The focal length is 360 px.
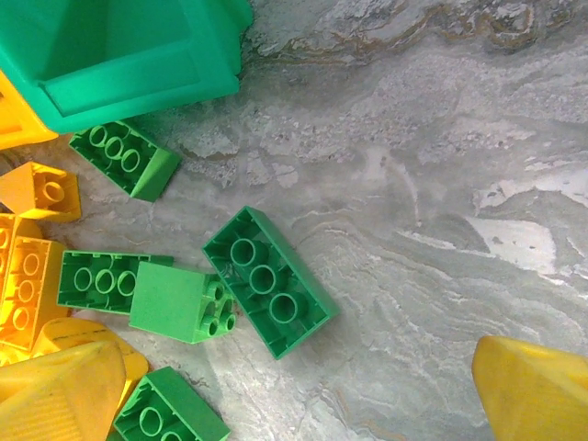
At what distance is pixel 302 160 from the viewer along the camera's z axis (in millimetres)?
187

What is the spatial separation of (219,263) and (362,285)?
0.069m

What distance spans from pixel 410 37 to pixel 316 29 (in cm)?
5.1

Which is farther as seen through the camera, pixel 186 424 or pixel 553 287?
pixel 186 424

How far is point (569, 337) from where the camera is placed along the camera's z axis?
0.139m

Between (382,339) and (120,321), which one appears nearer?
(382,339)

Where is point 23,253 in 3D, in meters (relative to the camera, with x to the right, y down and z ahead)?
(-0.170, 0.020, 0.221)

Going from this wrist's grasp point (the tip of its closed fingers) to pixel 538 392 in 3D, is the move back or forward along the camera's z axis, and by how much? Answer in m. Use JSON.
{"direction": "back", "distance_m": 0.023}

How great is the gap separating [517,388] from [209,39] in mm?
168

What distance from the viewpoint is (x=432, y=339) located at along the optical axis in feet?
0.509

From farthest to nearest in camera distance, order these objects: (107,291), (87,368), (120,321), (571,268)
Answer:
(120,321) → (107,291) → (571,268) → (87,368)

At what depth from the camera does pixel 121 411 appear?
6.95 inches

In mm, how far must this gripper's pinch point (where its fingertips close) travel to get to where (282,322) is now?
63

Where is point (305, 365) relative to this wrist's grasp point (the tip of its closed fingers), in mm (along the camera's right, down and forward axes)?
(4, 34, 79)

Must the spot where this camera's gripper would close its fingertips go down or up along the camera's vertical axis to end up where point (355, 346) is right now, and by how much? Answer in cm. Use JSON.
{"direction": "down", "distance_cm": 2.3}

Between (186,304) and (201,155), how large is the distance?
0.293ft

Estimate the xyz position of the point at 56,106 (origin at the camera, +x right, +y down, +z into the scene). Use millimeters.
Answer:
(-132, -64, 196)

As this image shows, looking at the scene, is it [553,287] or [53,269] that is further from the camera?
[53,269]

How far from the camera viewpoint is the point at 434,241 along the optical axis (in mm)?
160

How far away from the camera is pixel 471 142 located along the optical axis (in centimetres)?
16.1

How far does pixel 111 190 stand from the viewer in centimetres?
22.9

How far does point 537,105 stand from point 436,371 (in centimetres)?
12.3

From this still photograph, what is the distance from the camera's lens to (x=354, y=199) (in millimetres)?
175

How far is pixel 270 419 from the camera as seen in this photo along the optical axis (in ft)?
0.573

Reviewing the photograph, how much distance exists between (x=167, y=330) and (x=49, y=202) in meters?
0.127

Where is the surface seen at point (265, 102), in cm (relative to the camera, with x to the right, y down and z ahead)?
(-1.6, -6.6, 19.9)

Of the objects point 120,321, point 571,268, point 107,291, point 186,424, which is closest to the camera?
point 571,268
